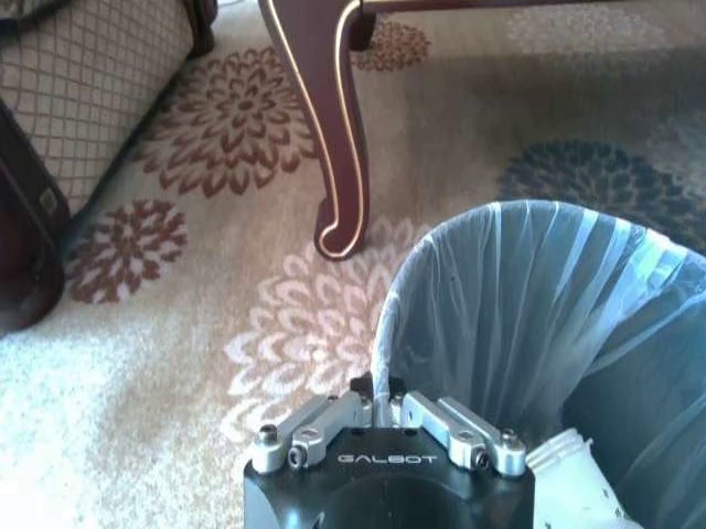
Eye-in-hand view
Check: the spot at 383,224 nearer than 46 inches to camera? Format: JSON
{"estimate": true}
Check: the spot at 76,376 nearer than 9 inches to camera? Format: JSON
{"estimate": false}
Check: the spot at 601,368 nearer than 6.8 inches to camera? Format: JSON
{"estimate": false}
